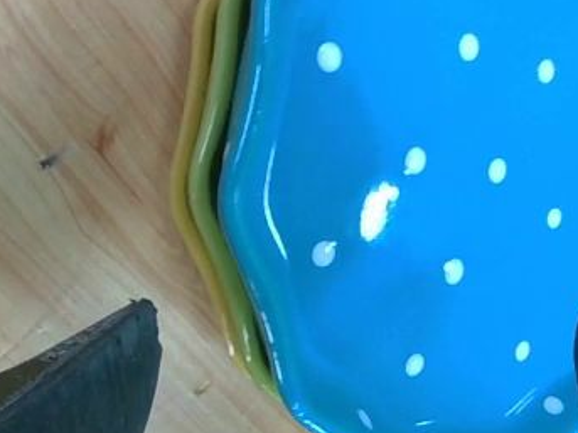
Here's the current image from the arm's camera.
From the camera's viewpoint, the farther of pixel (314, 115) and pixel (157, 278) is pixel (157, 278).
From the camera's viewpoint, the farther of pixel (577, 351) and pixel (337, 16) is pixel (337, 16).
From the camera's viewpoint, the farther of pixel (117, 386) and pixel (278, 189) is pixel (278, 189).
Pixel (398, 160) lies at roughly 19.2 cm from the camera.
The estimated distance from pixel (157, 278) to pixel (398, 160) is 8.1 cm.
